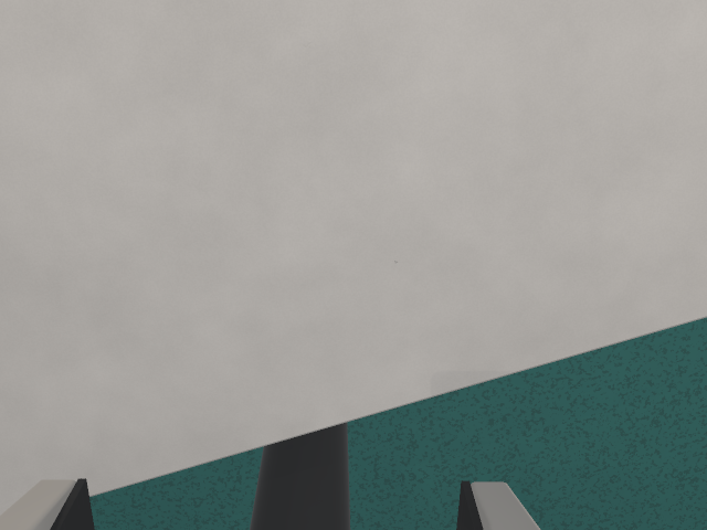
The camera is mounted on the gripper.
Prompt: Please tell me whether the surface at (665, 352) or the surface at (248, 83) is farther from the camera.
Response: The surface at (665, 352) is further away.

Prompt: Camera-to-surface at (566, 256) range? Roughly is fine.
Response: 281 millimeters.

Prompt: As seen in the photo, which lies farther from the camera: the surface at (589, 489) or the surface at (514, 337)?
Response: Farther: the surface at (589, 489)

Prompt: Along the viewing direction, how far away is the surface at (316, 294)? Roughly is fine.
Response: Depth: 285 millimeters.

